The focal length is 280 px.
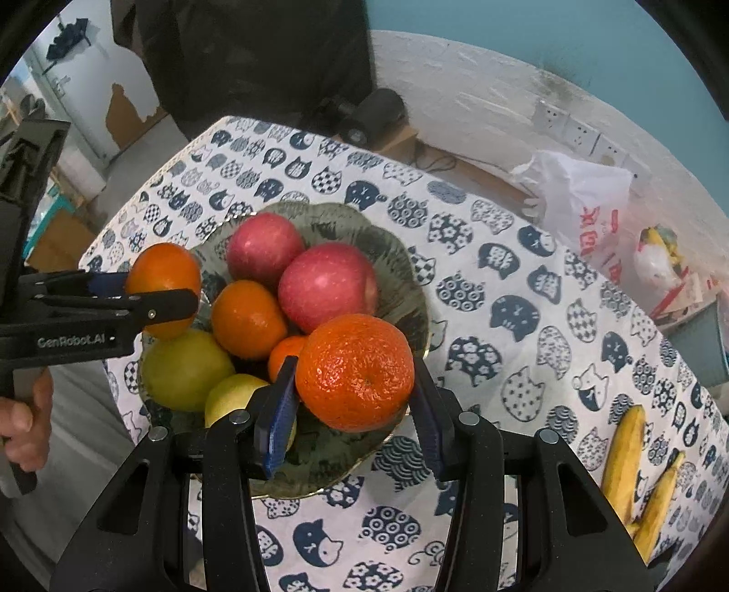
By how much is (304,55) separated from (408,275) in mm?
664

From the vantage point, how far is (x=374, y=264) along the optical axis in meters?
0.220

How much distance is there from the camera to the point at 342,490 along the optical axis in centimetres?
16.2

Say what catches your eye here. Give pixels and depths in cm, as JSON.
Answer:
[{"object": "smaller mandarin", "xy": [356, 371], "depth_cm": 9.1}, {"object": "white plastic bag", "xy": [579, 201], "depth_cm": 41.9}]

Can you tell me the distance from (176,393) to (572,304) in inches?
12.88

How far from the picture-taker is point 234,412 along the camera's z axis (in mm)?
78

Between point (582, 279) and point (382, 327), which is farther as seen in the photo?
point (582, 279)

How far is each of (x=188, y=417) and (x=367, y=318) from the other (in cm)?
18.1

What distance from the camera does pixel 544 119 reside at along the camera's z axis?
0.465 metres

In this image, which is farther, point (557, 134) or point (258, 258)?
point (557, 134)

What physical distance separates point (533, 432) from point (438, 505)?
0.288 feet

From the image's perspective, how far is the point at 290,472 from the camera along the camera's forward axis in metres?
0.179

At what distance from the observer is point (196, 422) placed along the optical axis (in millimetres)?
184

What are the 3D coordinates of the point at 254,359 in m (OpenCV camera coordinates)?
(-0.073, 0.048, 0.197)

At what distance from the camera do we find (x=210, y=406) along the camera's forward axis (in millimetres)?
155

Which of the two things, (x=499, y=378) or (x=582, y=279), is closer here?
(x=499, y=378)

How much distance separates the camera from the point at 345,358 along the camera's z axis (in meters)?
0.094

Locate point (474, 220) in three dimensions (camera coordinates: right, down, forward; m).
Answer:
(0.114, -0.070, 0.240)
